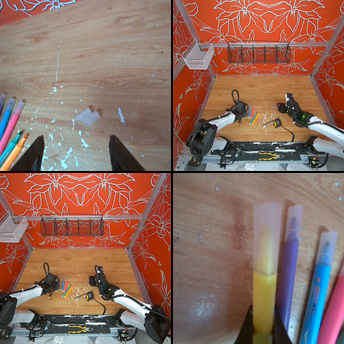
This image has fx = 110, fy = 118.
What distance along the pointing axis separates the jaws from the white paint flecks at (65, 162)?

5.9 cm

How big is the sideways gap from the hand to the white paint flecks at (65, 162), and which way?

left 2.2 cm

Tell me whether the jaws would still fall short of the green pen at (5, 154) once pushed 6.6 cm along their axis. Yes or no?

yes

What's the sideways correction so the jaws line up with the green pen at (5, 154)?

left 16.6 cm

